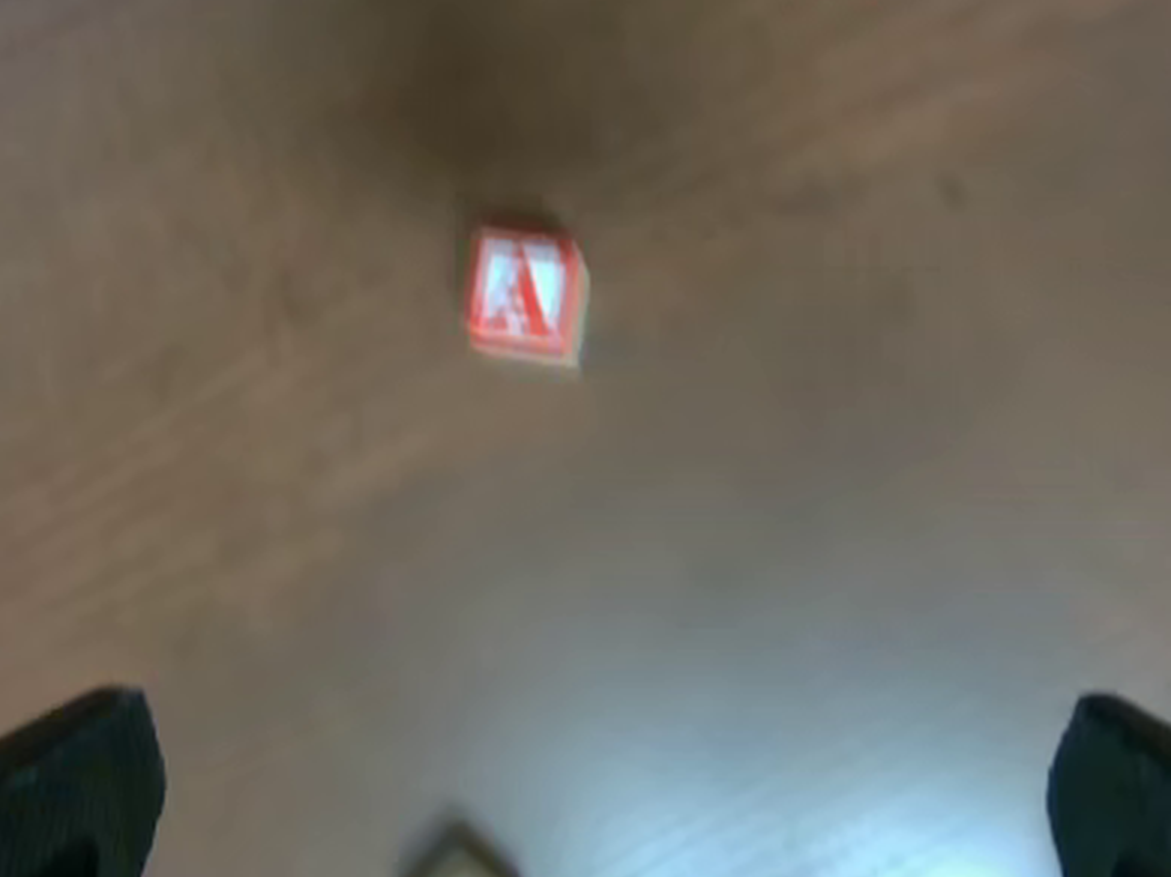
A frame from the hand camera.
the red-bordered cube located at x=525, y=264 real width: 0.03 m
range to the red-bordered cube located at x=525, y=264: 0.28 m
